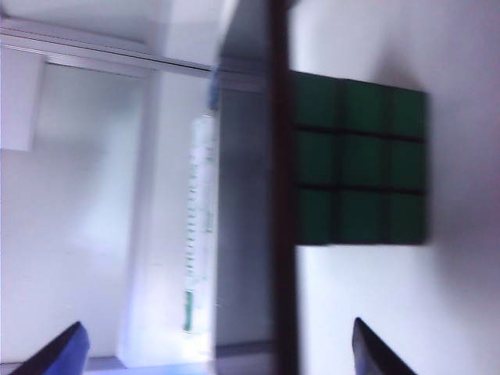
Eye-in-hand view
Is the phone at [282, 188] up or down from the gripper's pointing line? up
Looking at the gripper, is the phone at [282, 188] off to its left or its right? right
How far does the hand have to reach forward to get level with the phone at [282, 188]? about 2.3 centimetres
